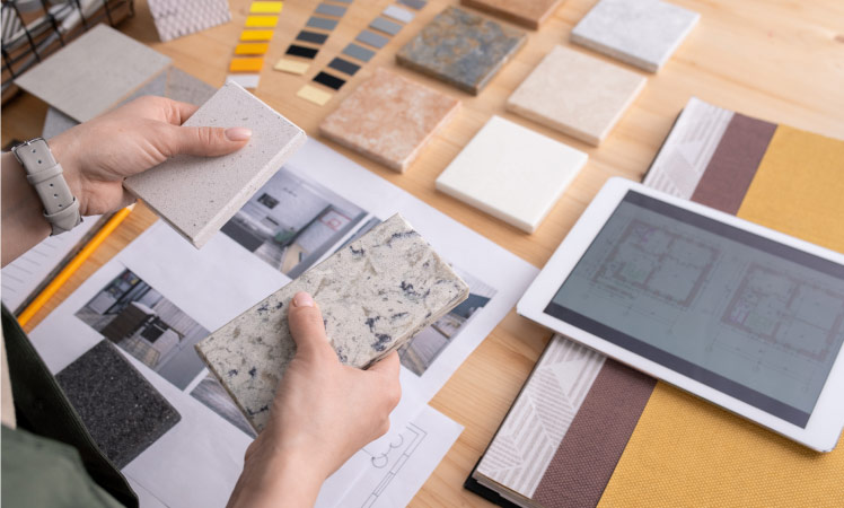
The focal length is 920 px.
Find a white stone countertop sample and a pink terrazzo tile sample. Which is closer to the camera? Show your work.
White stone countertop sample: pixel (350, 309), depth ≈ 56.9 cm
Pink terrazzo tile sample: pixel (389, 119), depth ≈ 75.6 cm
Comparison: 56.9 < 75.6
Closer to the camera: white stone countertop sample
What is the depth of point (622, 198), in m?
0.69
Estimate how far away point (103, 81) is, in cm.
77.7
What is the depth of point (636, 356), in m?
0.61
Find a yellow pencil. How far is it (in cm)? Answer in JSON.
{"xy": [73, 265], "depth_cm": 70.1}
